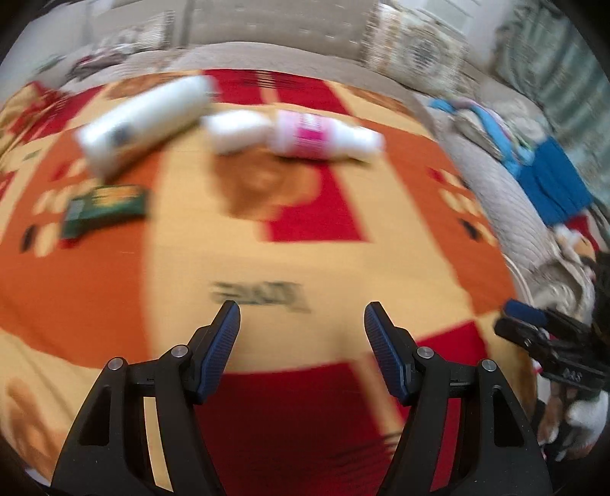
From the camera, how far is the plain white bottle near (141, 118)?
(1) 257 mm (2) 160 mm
2
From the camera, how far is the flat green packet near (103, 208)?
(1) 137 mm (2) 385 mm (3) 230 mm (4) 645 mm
1
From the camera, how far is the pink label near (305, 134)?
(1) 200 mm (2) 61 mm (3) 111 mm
1
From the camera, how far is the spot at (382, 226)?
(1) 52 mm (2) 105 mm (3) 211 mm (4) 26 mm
3
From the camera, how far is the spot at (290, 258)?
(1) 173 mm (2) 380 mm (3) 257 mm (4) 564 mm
1
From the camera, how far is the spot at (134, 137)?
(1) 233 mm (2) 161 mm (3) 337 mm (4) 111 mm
2
